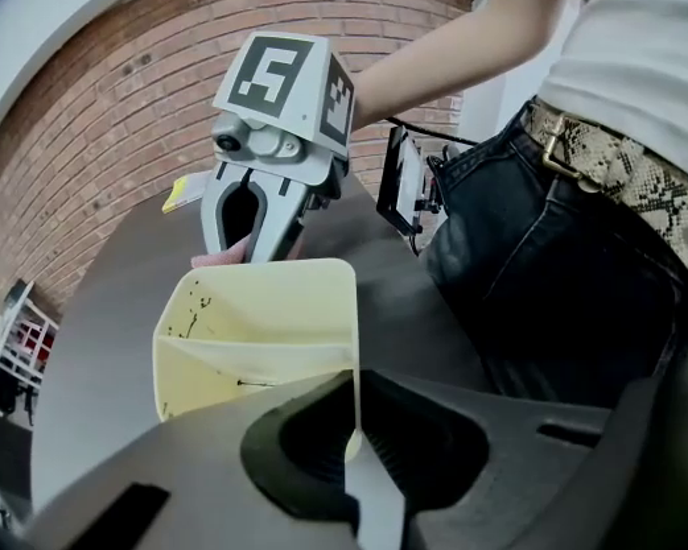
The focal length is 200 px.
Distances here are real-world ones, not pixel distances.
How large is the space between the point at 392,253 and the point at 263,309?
19.0 centimetres

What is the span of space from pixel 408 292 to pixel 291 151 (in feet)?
0.625

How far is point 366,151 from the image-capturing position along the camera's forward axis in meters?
0.685

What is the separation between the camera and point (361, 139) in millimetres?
648

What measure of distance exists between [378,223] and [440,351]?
0.710 feet

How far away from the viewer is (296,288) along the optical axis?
5.39 inches

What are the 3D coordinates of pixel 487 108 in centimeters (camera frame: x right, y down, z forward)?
(49.6, -58.3, 47.1)

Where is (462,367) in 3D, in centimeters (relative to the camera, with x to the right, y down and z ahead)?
(11.6, 9.2, 16.8)

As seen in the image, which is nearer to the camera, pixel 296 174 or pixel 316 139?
pixel 316 139

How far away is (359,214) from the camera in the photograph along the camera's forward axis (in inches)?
13.37

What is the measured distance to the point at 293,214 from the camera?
0.141m

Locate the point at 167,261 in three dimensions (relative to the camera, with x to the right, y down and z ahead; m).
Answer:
(-0.335, -0.024, 0.308)

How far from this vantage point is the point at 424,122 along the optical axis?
611 mm

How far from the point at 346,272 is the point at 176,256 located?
370mm

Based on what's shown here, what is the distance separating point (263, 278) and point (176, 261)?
30.4 centimetres

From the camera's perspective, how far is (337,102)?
108 mm

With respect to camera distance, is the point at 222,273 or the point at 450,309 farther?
the point at 450,309

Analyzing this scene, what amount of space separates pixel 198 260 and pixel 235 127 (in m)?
0.100

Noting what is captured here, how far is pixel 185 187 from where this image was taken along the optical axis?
0.496 metres

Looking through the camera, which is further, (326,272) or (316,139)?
(326,272)

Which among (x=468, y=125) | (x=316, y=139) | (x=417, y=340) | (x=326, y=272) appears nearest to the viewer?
(x=316, y=139)

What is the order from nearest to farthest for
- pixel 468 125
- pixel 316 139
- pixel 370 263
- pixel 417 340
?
pixel 316 139 < pixel 417 340 < pixel 370 263 < pixel 468 125

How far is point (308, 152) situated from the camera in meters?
0.127
